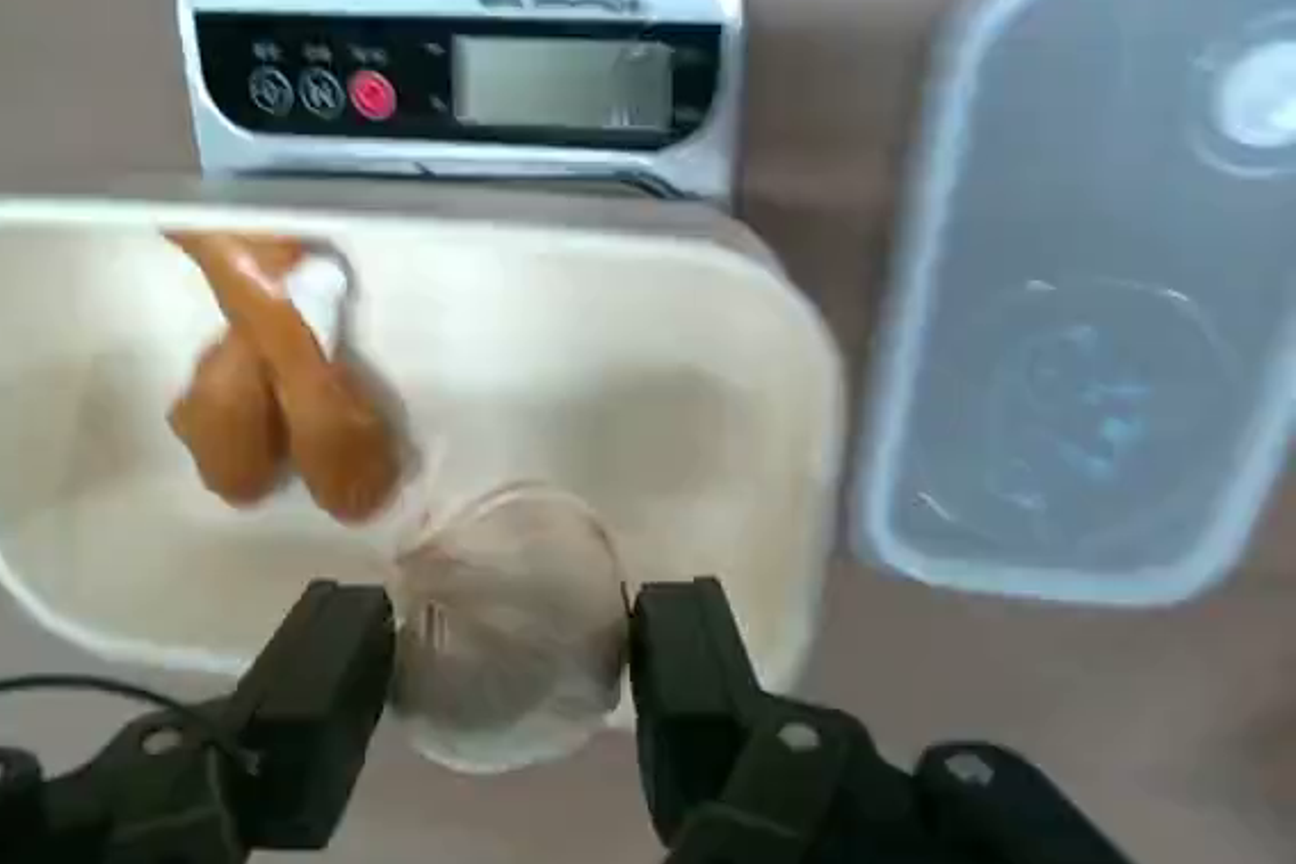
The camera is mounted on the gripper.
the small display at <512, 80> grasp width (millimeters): 23
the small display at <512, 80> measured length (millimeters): 56
